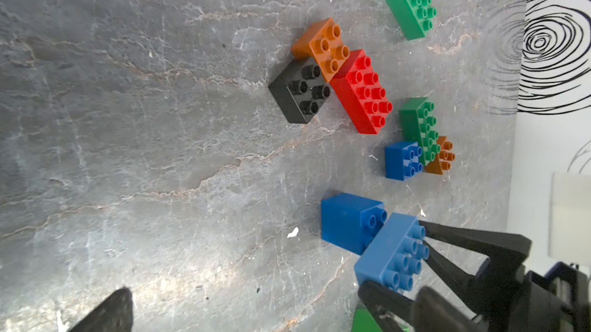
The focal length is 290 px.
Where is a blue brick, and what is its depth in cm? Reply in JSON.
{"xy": [394, 256], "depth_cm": 19.4}
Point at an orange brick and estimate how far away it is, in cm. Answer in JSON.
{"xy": [321, 45], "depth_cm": 20.6}
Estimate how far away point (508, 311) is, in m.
0.200
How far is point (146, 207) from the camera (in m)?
0.155
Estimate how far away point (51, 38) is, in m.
0.127
